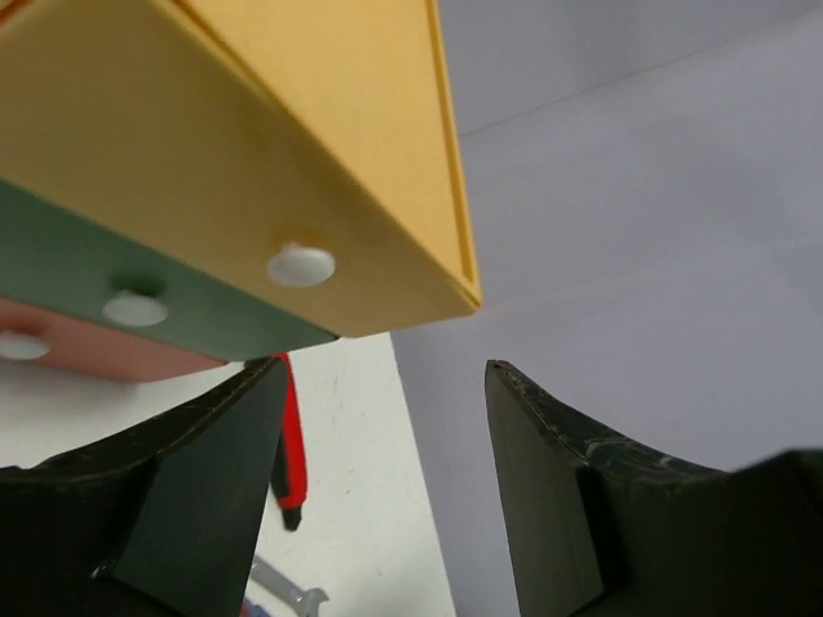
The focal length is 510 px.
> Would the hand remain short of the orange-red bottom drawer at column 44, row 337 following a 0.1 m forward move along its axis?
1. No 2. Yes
1
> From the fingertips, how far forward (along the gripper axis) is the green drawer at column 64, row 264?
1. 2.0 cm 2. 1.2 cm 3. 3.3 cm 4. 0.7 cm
3
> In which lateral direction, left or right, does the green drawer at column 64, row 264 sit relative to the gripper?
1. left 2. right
1
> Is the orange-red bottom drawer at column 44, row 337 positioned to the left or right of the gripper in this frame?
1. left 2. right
1
